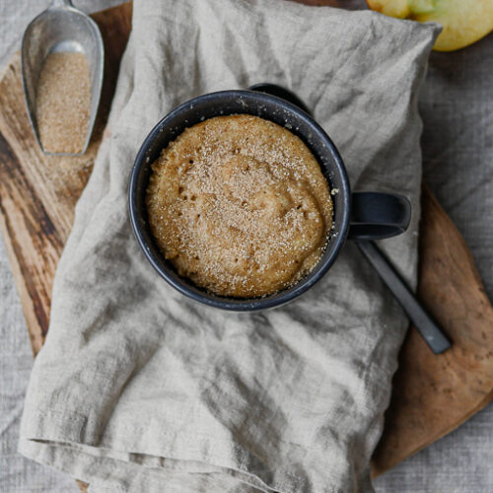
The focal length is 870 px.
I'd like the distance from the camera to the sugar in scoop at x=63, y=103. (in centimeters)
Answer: I'd say 46.8 centimeters.
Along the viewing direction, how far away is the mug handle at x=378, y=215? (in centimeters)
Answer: Depth: 37.3 centimeters.
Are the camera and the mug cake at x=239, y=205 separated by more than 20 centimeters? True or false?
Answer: true
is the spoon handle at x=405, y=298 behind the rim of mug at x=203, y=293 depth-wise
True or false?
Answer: true
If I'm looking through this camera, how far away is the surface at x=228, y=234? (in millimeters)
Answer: About 377 millimeters.
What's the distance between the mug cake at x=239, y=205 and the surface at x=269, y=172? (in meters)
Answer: Around 0.020 meters, point to point.
